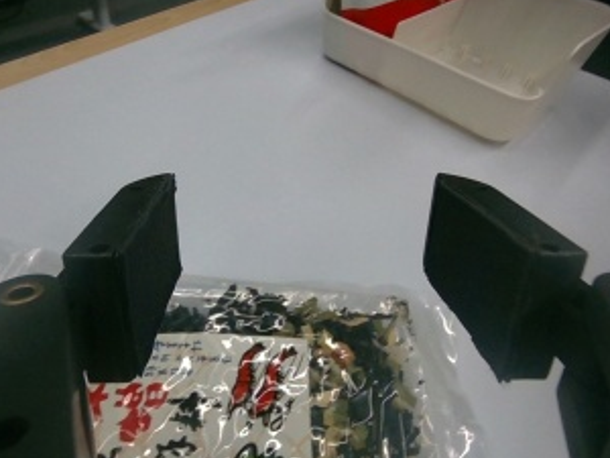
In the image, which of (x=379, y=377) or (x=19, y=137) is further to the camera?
(x=19, y=137)

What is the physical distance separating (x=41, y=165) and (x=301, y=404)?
252 mm

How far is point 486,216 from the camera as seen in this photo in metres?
0.089

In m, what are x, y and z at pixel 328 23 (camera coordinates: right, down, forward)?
(0.022, -0.201, 0.431)

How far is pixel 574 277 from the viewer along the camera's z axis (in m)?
0.078

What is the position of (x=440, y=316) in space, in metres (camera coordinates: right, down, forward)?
(0.081, 0.053, 0.272)

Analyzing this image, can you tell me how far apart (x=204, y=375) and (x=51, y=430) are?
0.163 m

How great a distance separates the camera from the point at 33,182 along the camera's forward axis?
0.296 m

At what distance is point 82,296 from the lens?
7.3cm

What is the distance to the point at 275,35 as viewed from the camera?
1.615 ft

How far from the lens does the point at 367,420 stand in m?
0.201

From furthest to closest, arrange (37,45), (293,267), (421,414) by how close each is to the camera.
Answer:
(37,45) > (293,267) > (421,414)

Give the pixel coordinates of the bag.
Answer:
(271, 387)

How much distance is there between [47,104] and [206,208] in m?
0.181

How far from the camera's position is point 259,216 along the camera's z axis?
0.999 feet

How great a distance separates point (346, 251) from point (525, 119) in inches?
8.04

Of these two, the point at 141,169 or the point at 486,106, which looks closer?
the point at 141,169

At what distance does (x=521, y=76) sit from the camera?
468mm
